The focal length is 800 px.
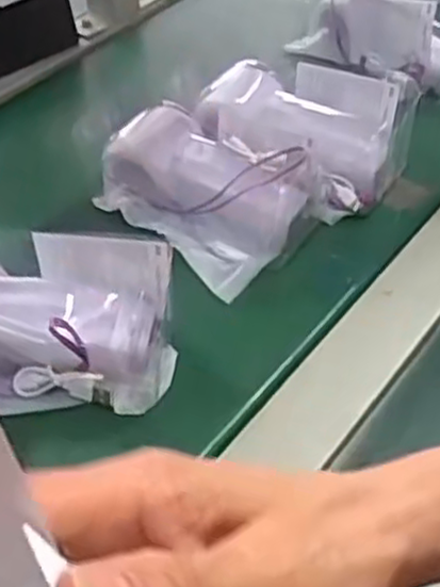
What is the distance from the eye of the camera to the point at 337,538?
205mm

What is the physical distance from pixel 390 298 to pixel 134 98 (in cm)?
45.7

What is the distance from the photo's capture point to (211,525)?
7.96 inches

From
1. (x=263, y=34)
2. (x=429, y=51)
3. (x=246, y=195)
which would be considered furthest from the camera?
(x=263, y=34)

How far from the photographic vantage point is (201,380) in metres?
0.482

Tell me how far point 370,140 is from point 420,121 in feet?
0.471

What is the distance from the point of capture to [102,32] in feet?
2.591

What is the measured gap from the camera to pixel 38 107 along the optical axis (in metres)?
0.783

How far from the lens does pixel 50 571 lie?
0.163 meters

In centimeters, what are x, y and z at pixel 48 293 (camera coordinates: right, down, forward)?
(-10.4, 0.0, 48.2)

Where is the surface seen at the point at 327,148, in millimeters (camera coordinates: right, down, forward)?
(78, -105, 577)

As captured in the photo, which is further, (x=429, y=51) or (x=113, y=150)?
(x=429, y=51)

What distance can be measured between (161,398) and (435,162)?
40.4cm

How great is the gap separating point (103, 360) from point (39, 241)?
85 mm

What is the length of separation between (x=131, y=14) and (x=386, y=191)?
407 mm

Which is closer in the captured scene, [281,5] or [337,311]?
[337,311]

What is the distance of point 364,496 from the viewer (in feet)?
0.744

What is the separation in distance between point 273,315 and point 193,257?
0.074 metres

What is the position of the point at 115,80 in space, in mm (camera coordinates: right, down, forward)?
(-111, -227, 845)

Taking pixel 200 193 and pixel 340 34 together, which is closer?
pixel 200 193

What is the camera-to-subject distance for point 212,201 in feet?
1.829

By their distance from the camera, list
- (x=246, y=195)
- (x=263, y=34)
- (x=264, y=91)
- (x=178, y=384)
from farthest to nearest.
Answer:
(x=263, y=34)
(x=264, y=91)
(x=246, y=195)
(x=178, y=384)

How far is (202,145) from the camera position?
0.576m
